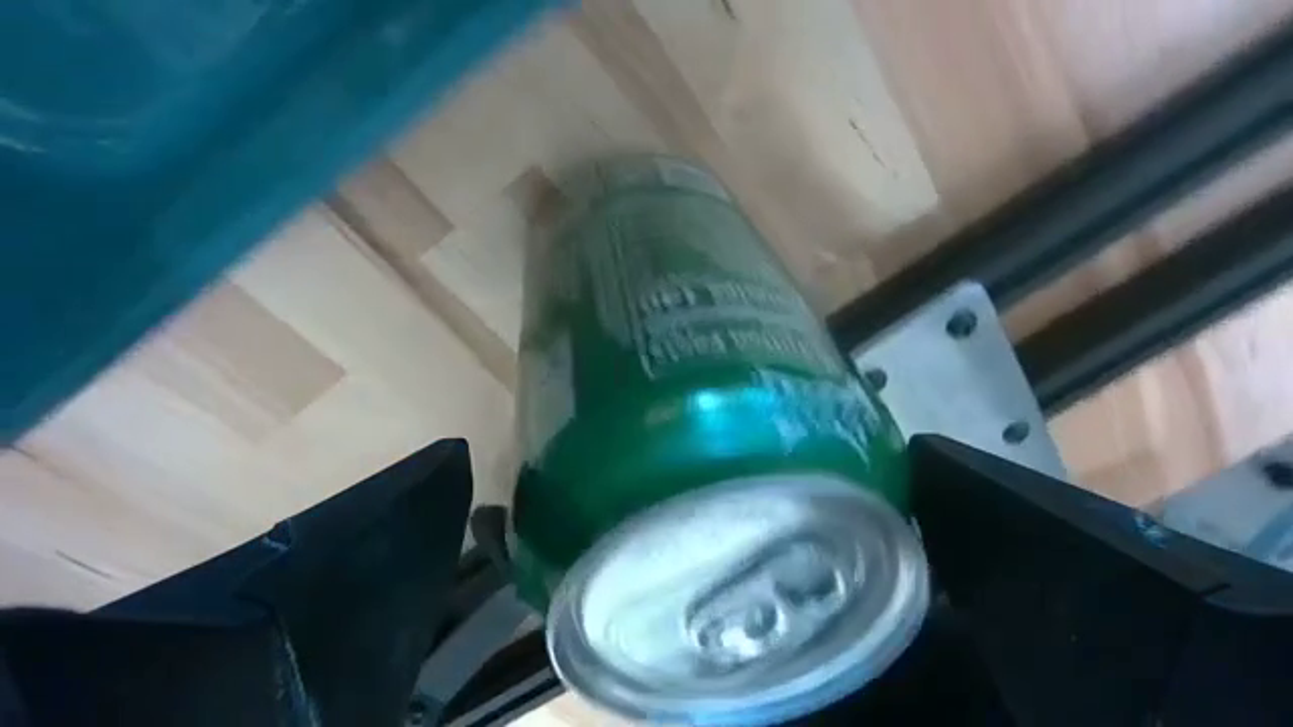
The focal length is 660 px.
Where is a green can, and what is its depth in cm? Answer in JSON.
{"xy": [695, 404], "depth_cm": 8.6}
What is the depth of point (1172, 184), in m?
0.180
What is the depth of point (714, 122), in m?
0.173
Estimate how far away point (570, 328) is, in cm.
11.3
